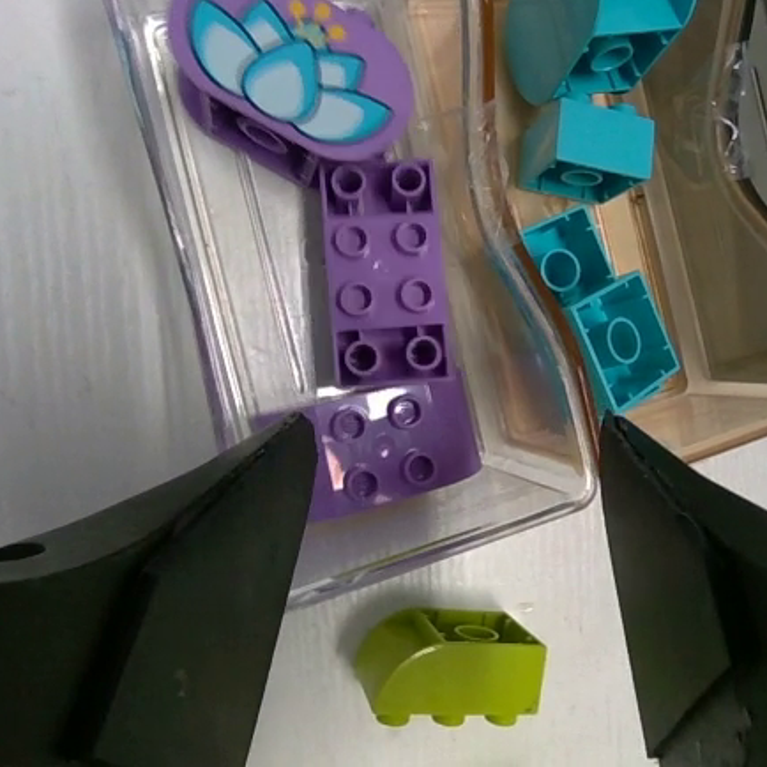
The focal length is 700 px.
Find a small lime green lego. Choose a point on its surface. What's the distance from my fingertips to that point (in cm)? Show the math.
Where the fingertips would meet: at (455, 430), depth ≈ 14.9 cm
Small lime green lego: at (446, 665), depth ≈ 18.5 cm
Forward = object depth − fingertip depth = 18.5 − 14.9 = 3.6 cm
Right of the fingertips ≈ -0.4 cm
Down from the fingertips ≈ 6.7 cm
Distance = √(forward² + right² + down²) = √(3.6² + (-0.4)² + 6.7²) = 7.6 cm
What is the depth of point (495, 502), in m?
0.225
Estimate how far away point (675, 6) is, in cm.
19.3
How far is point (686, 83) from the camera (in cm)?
21.5
